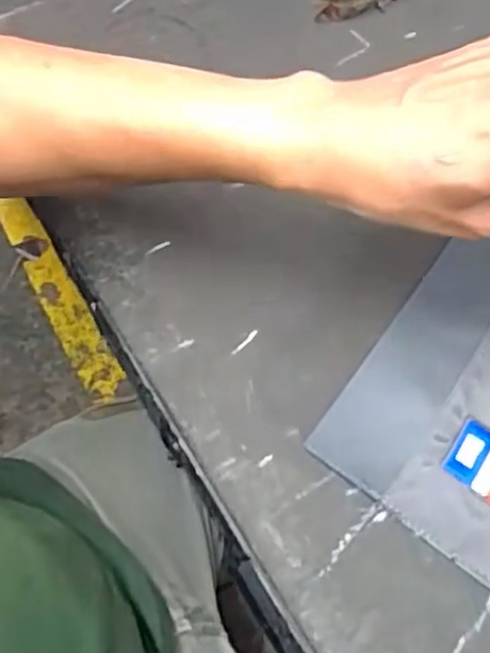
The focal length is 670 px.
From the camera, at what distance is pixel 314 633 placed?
0.329 metres

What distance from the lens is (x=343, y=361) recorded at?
14.88 inches

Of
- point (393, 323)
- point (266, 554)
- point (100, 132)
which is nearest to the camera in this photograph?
point (100, 132)

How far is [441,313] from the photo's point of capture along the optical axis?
38.2 centimetres

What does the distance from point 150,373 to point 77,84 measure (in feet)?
0.529

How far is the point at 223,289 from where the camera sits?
40.2 centimetres

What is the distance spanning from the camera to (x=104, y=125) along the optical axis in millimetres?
294

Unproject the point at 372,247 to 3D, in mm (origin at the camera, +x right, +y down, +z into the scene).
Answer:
(79, -49, 404)

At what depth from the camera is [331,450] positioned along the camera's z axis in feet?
1.169

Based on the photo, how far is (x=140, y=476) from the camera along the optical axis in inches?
23.69

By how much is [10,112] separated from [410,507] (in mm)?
265

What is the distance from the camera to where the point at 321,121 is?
0.266m

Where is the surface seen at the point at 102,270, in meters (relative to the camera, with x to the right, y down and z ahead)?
(-0.083, -0.036, 0.415)

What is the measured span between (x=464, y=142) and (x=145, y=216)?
23.8 cm

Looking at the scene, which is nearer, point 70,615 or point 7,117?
point 7,117

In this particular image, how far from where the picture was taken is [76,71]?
0.303m

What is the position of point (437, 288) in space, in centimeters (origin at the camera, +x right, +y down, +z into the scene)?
(11.5, -2.3, 38.9)

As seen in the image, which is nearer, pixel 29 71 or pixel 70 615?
pixel 29 71

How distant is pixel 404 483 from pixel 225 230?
0.179 meters

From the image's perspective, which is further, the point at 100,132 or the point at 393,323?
the point at 393,323

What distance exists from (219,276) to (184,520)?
0.254 m

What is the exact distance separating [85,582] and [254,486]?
111 mm

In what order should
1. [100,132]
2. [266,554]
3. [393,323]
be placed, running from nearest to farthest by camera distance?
[100,132], [266,554], [393,323]
